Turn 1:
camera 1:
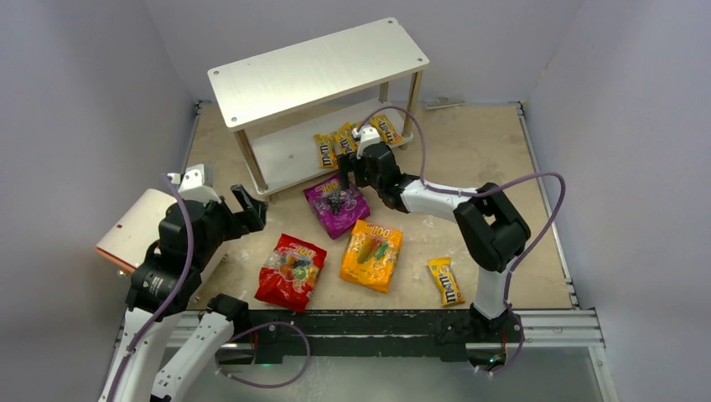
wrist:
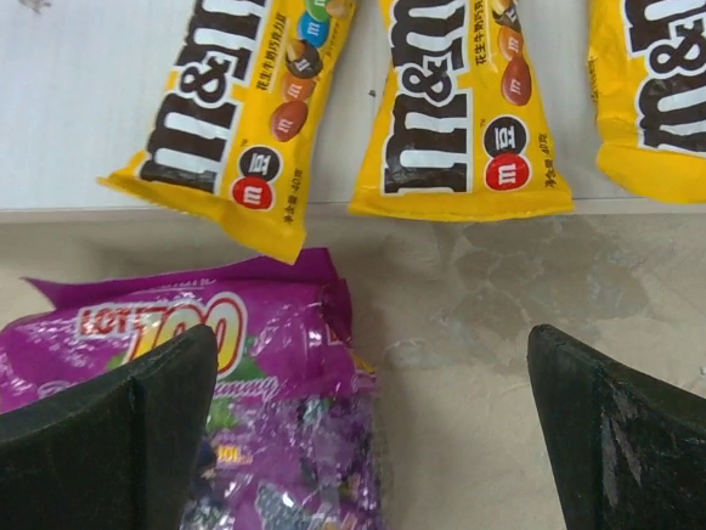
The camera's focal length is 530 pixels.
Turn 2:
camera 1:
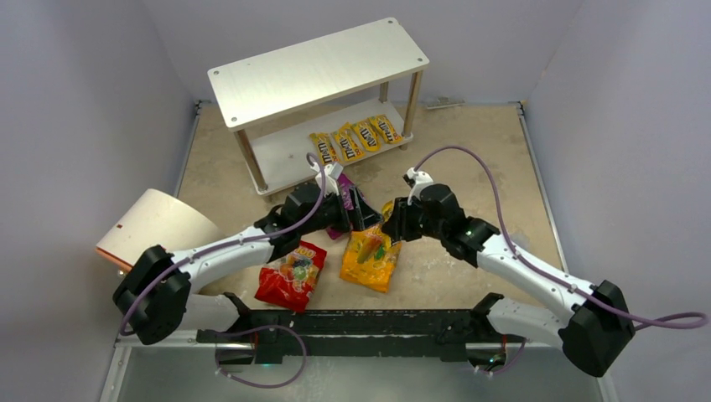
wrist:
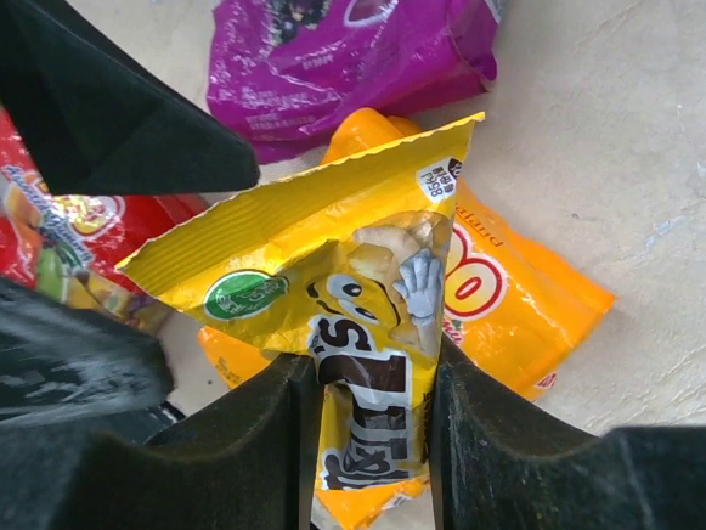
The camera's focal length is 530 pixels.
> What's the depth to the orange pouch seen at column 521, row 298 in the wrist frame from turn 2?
0.186 meters from the camera.
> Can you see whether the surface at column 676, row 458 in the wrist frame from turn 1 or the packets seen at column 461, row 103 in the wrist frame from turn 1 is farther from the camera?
The farther one is the packets seen at column 461, row 103 in the wrist frame from turn 1.
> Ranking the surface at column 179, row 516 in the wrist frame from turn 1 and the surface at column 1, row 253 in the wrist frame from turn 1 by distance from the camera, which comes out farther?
The surface at column 1, row 253 in the wrist frame from turn 1 is farther.
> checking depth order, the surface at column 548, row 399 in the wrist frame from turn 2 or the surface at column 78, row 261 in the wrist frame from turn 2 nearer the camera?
That's the surface at column 548, row 399 in the wrist frame from turn 2.
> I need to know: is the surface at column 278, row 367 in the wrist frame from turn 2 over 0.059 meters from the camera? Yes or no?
yes
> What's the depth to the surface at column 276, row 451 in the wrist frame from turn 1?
I'd estimate 0.178 meters.
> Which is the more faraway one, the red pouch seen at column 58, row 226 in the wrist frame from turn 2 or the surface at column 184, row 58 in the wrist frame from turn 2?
It would be the surface at column 184, row 58 in the wrist frame from turn 2.
